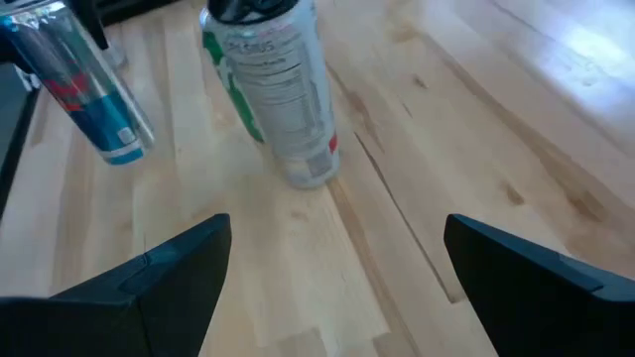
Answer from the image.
Getting the fingertips onto the can at x=47, y=35 requires moving 19.7 cm left, 7.0 cm up and 14.5 cm forward.
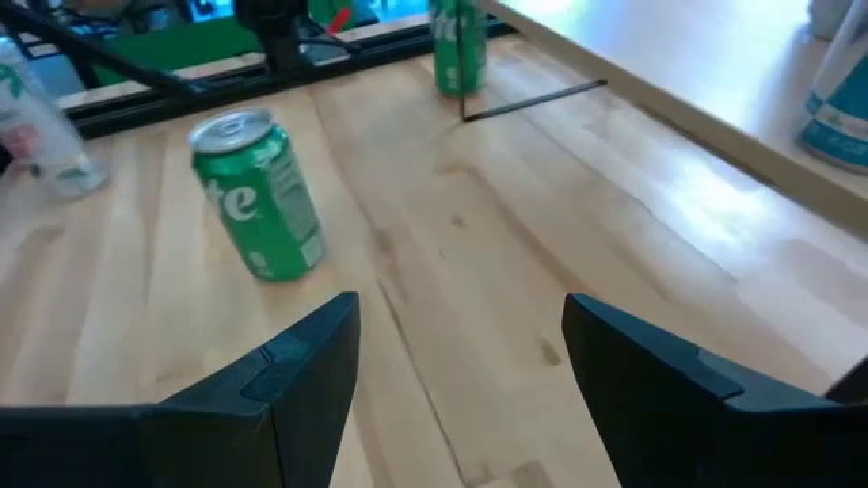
Getting the fingertips onto the green can at x=246, y=164 requires moving 12.6 cm left, 0.5 cm up and 17.5 cm forward.
